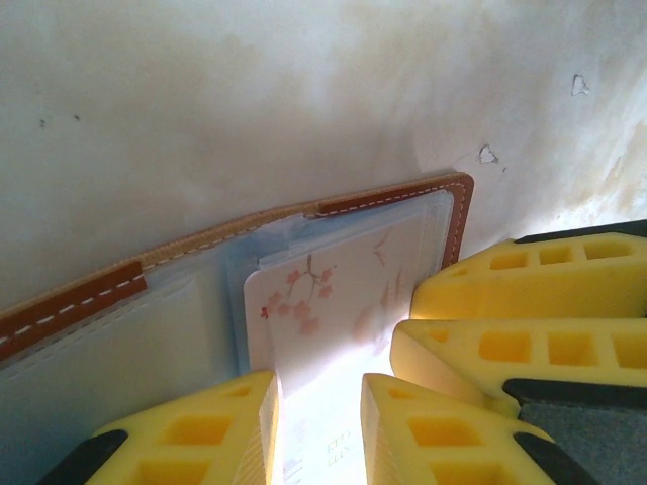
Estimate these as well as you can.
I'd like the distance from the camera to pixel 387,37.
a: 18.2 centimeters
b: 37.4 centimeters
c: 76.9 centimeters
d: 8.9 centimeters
d
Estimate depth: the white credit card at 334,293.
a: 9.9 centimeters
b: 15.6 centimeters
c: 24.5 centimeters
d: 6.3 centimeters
a
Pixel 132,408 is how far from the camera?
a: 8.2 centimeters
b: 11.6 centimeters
a
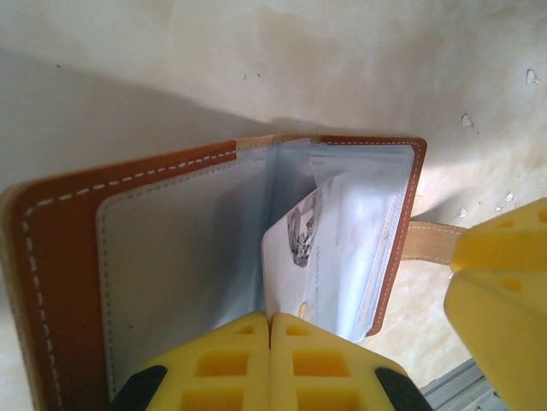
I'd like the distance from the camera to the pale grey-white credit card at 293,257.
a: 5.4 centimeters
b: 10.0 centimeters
b
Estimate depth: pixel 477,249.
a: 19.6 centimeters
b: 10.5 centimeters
b
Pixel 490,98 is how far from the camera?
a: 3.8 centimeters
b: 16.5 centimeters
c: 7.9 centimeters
b
